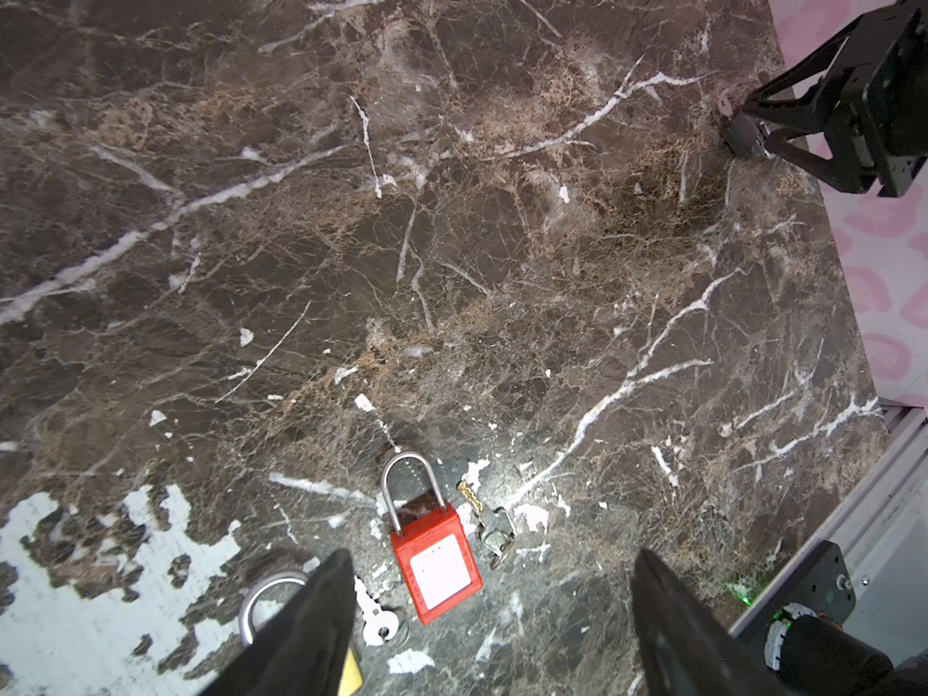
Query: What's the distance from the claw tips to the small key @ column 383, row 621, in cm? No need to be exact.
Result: 17 cm.
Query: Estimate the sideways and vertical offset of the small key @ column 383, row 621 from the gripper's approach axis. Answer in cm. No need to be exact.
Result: 6 cm to the left, 14 cm down.
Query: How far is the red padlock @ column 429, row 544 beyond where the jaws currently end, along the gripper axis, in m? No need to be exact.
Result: 0.09 m.
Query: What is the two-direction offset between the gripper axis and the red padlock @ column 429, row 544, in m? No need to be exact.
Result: 0.03 m to the left, 0.10 m down.
